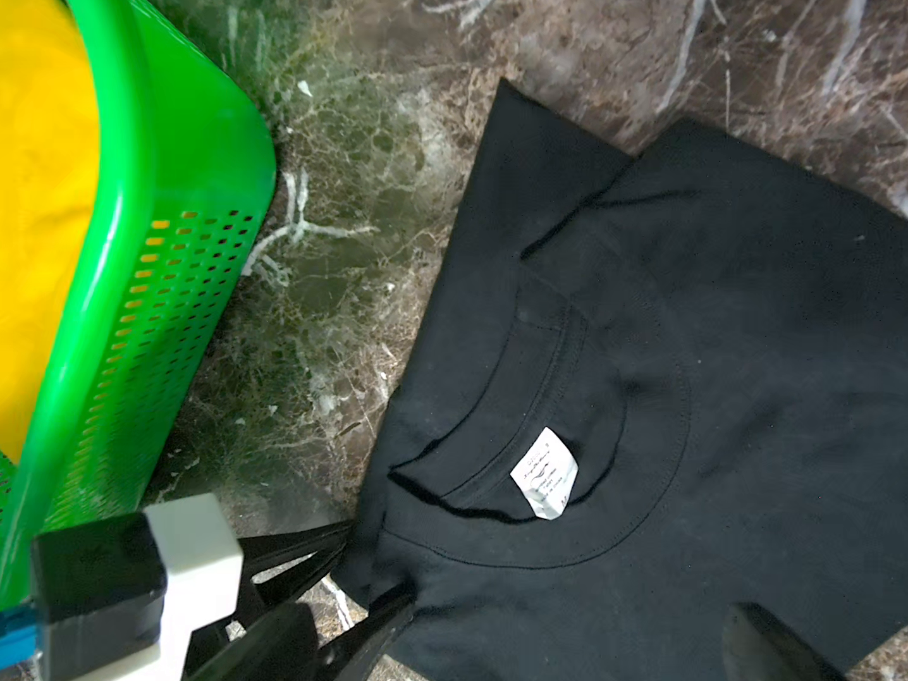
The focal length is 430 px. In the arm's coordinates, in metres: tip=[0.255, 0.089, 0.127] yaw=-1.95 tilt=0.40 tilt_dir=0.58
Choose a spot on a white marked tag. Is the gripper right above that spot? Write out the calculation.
White marked tag: at (546, 470)
Spot straight below the gripper: (591, 440)
Error right in the image ≈ -0.020 m
Error up in the image ≈ -0.017 m
Image right, in the arm's axes = (cos(yaw), sin(yaw)) = (cos(-1.95), sin(-1.95)) = (-0.370, -0.929)
Image up, in the arm's axes = (-sin(yaw), cos(yaw)) = (0.929, -0.370)
Move = error right · image right + error up · image up = -0.020 · (-0.370, -0.929) + (-0.017) · (0.929, -0.370) = (-0.008, 0.025) m
Target = tip + move = (0.255, 0.089) + (-0.008, 0.025) = (0.247, 0.114) m
Distance to move = √((-0.008)² + 0.025²) = 0.026 m
Lined up (within 0.02 m)? 0.026 ≥ 0.02, so no
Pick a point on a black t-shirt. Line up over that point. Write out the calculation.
Black t-shirt: at (685, 307)
Spot straight below the gripper: (591, 440)
Error right in the image ≈ 0.034 m
Error up in the image ≈ 0.057 m
Image right, in the arm's axes = (cos(yaw), sin(yaw)) = (cos(-1.95), sin(-1.95)) = (-0.370, -0.929)
Image up, in the arm's axes = (-sin(yaw), cos(yaw)) = (0.929, -0.370)
Move = error right · image right + error up · image up = 0.034 · (-0.370, -0.929) + 0.057 · (0.929, -0.370) = (0.040, -0.053) m
Target = tip + move = (0.255, 0.089) + (0.040, -0.053) = (0.295, 0.036) m
Distance to move = √(0.040² + (-0.053)²) = 0.066 m
Lined up to begin with (within 0.02 m)? 0.066 ≥ 0.02, so no
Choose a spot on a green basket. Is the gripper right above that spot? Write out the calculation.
Green basket: at (188, 152)
Spot straight below the gripper: (591, 440)
Error right in the image ≈ -0.150 m
Error up in the image ≈ 0.111 m
Image right, in the arm's axes = (cos(yaw), sin(yaw)) = (cos(-1.95), sin(-1.95)) = (-0.370, -0.929)
Image up, in the arm's axes = (-sin(yaw), cos(yaw)) = (0.929, -0.370)
Move = error right · image right + error up · image up = -0.150 · (-0.370, -0.929) + 0.111 · (0.929, -0.370) = (0.159, 0.098) m
Target = tip + move = (0.255, 0.089) + (0.159, 0.098) = (0.414, 0.187) m
Distance to move = √(0.159² + 0.098²) = 0.187 m
Lined up (within 0.02 m)? 0.187 ≥ 0.02, so no
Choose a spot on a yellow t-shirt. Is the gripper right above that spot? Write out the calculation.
Yellow t-shirt: at (7, 178)
Spot straight below the gripper: (591, 440)
Error right in the image ≈ -0.283 m
Error up in the image ≈ 0.110 m
Image right, in the arm's axes = (cos(yaw), sin(yaw)) = (cos(-1.95), sin(-1.95)) = (-0.370, -0.929)
Image up, in the arm's axes = (-sin(yaw), cos(yaw)) = (0.929, -0.370)
Move = error right · image right + error up · image up = -0.283 · (-0.370, -0.929) + 0.110 · (0.929, -0.370) = (0.207, 0.222) m
Target = tip + move = (0.255, 0.089) + (0.207, 0.222) = (0.462, 0.311) m
Distance to move = √(0.207² + 0.222²) = 0.304 m
Lined up (within 0.02 m)? 0.304 ≥ 0.02, so no
